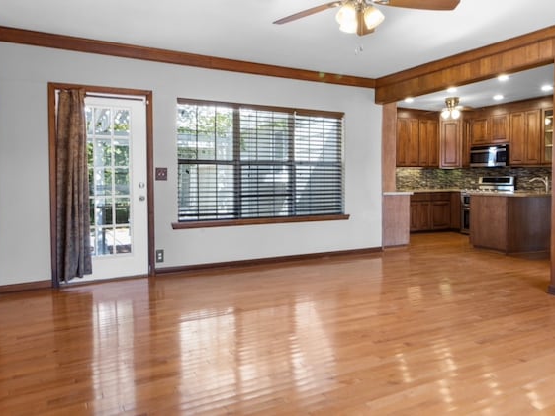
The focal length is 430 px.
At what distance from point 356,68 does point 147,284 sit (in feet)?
12.5

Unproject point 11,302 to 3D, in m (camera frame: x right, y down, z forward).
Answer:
(-2.44, 0.87, 3.90)

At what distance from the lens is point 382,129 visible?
6611 millimetres

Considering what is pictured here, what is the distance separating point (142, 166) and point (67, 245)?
3.84ft

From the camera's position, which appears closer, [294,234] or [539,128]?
[294,234]

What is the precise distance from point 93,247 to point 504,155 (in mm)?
7442

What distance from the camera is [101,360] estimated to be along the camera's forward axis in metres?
2.66

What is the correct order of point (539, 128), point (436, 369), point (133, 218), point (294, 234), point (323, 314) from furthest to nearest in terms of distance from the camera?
point (539, 128)
point (294, 234)
point (133, 218)
point (323, 314)
point (436, 369)

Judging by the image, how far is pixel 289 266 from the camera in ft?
18.1

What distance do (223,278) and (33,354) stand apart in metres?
2.32

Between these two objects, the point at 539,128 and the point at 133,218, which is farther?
the point at 539,128

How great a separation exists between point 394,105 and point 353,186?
1.51 m

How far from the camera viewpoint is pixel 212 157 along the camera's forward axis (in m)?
5.30

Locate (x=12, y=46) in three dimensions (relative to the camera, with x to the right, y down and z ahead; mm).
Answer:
(-2615, -1591, 4197)

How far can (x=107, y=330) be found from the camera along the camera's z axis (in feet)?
10.5

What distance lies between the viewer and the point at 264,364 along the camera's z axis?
102 inches

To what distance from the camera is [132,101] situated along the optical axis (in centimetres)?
482

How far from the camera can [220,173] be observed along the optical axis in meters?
5.37

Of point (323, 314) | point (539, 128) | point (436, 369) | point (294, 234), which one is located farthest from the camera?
point (539, 128)

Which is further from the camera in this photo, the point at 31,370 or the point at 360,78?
the point at 360,78

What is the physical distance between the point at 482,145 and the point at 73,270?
25.7 feet

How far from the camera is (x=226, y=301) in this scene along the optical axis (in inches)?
155

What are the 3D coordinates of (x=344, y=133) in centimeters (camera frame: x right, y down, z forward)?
(98, -109, 625)
